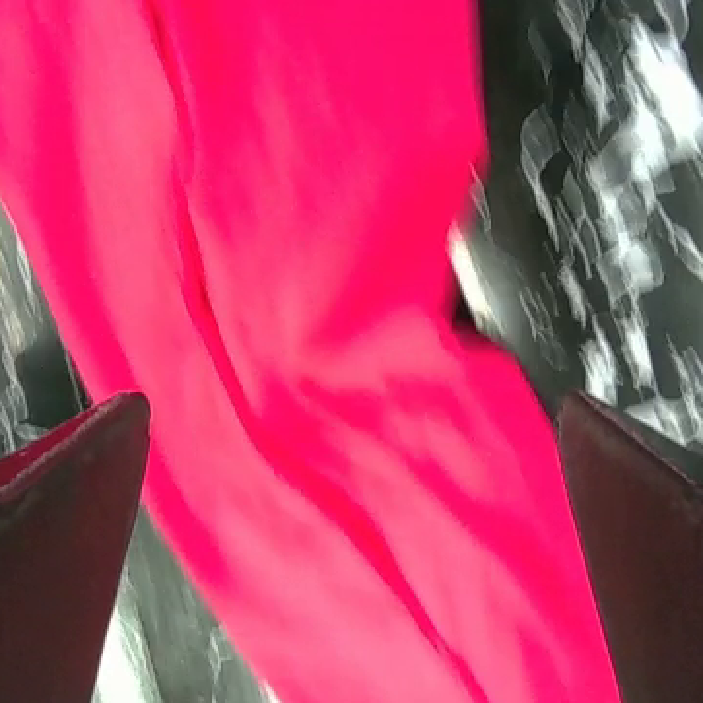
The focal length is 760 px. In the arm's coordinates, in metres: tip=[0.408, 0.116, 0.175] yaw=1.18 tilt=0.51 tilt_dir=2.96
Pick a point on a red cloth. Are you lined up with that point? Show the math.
Red cloth: at (199, 45)
Where the gripper would land: (401, 215)
Error right in the image ≈ -0.074 m
Error up in the image ≈ 0.062 m
Image right, in the arm's axes = (cos(yaw), sin(yaw)) = (cos(1.18), sin(1.18)) = (0.381, 0.925)
Image up, in the arm's axes = (-sin(yaw), cos(yaw)) = (-0.925, 0.381)
Move = error right * image right + error up * image up = -0.074 * (0.381, 0.925) + 0.062 * (-0.925, 0.381) = (-0.086, -0.045) m
Goal = tip + move = (0.408, 0.116) + (-0.086, -0.045) = (0.322, 0.071) m
Length of the move = sqrt((-0.086)^2 + (-0.045)^2) = 0.097 m
Lined up (within 0.02 m)? 0.097 >= 0.02, so no
